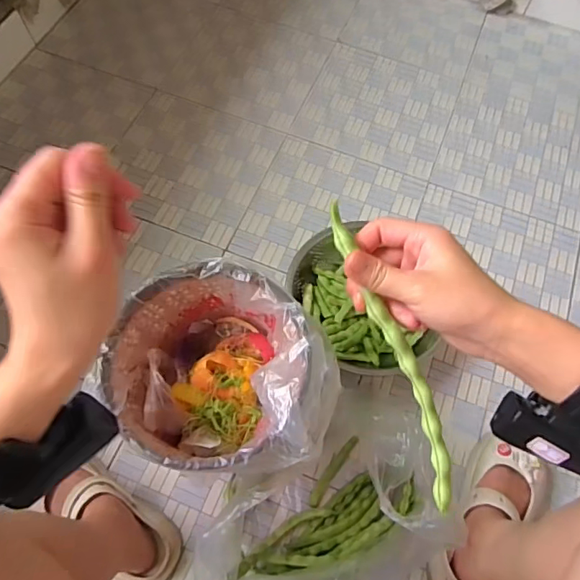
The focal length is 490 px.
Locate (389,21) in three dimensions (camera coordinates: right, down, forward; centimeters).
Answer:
(24.2, -65.2, 120.1)

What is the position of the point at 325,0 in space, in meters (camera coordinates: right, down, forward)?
(0.087, -0.707, 1.208)

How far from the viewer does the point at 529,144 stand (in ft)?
3.407

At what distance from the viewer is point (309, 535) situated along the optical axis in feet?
2.227

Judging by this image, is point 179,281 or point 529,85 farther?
point 529,85

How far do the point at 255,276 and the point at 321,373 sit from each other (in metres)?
0.131

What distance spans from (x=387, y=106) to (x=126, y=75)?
1.880 feet

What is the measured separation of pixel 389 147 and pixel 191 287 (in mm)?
593

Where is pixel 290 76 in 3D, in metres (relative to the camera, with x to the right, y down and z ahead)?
(0.001, -0.469, 1.089)

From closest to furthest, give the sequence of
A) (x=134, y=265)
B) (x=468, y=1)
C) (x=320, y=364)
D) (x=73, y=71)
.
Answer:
(x=320, y=364), (x=134, y=265), (x=73, y=71), (x=468, y=1)

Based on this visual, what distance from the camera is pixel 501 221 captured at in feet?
3.081

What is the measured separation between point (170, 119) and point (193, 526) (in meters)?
0.772

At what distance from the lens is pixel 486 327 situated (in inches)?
12.04

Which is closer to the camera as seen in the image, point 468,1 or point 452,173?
point 452,173

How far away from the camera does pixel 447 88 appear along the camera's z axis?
3.591 feet

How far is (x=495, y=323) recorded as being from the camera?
30.3 centimetres

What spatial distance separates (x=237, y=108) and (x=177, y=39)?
263mm

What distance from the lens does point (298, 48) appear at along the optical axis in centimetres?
112.6

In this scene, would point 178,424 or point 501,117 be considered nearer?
point 178,424

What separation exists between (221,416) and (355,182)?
21.85 inches

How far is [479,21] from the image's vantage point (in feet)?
3.922

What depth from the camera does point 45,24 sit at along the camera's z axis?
1098 mm

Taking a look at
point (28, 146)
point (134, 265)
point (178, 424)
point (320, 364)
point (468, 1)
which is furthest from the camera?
point (468, 1)
